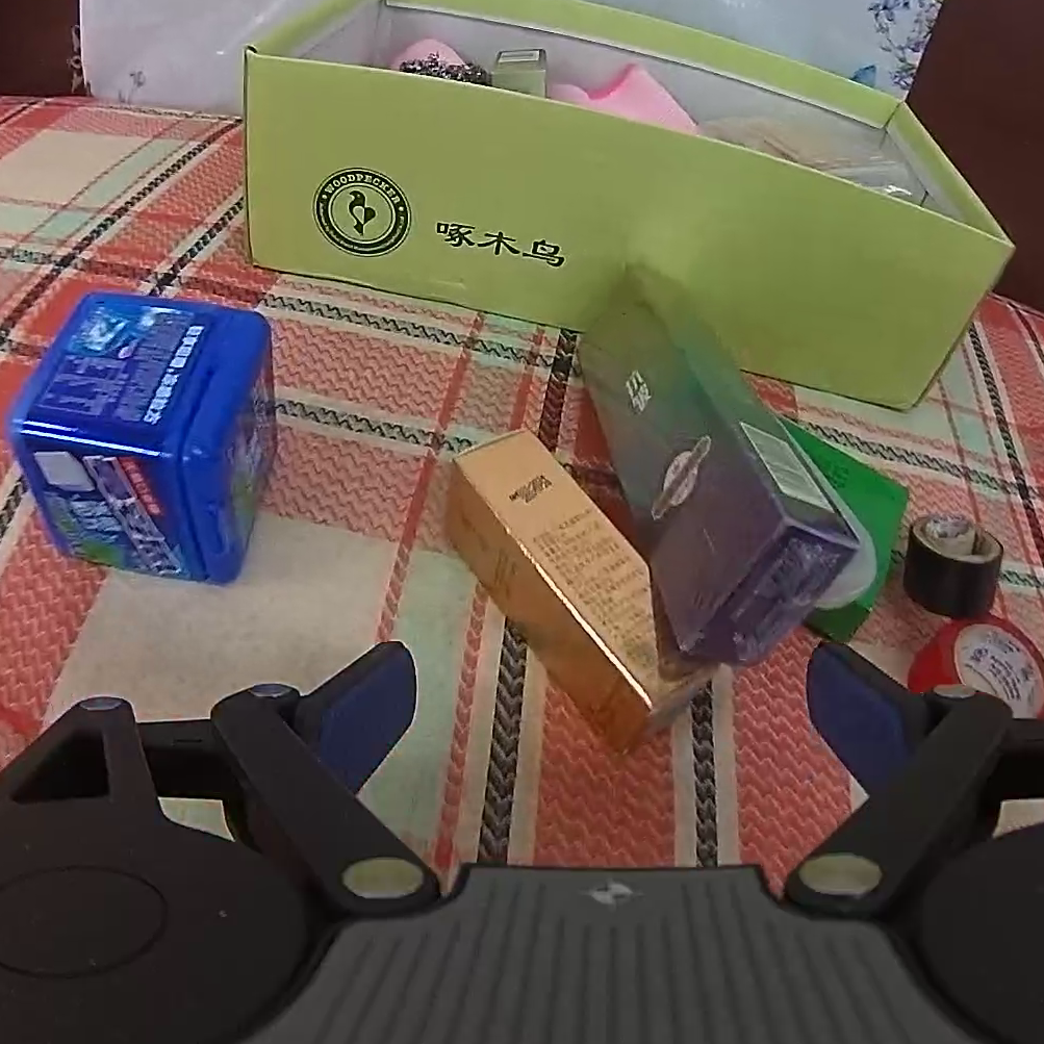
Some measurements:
1. 1.5 cm wide hole, the gold box @ (x=558, y=571) pass or not
no
2. I want to know how far the blue tin is from the camera. Tell me briefly.
Looks like 14.6 cm.
3. closest to cam between the purple box @ (x=714, y=499) and the open light-green box @ (x=620, y=249)? Answer in a sentence.
Pretty sure it's the purple box.
4. Measure the straight-line distance from the open light-green box @ (x=620, y=249) to the gold box @ (x=558, y=571). Tell me briefly.
Around 13.2 cm, point to point.
